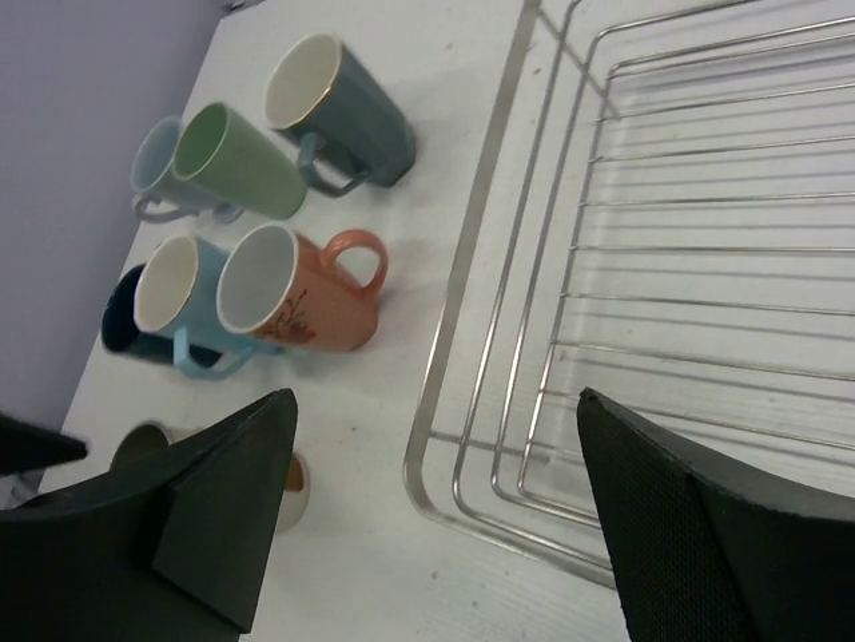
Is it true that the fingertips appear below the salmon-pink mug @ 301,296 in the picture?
yes
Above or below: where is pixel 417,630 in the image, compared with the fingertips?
below
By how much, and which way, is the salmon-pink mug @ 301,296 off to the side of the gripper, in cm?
8.7 cm to the left
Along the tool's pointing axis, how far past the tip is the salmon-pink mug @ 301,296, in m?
0.152 m
